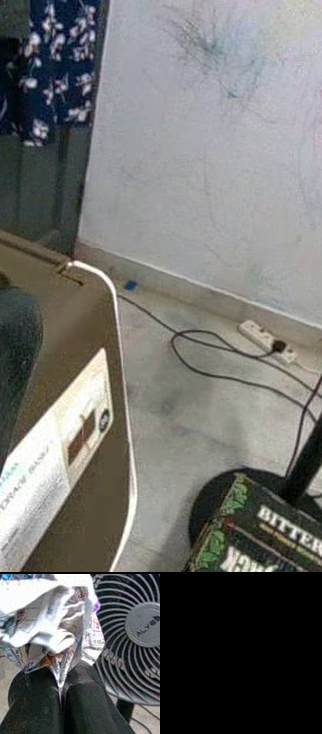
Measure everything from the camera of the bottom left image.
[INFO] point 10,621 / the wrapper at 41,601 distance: 10 millimeters
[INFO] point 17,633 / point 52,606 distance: 12 millimeters
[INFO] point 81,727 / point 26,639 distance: 26 millimeters
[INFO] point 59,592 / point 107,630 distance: 345 millimeters
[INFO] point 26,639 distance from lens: 73 millimeters
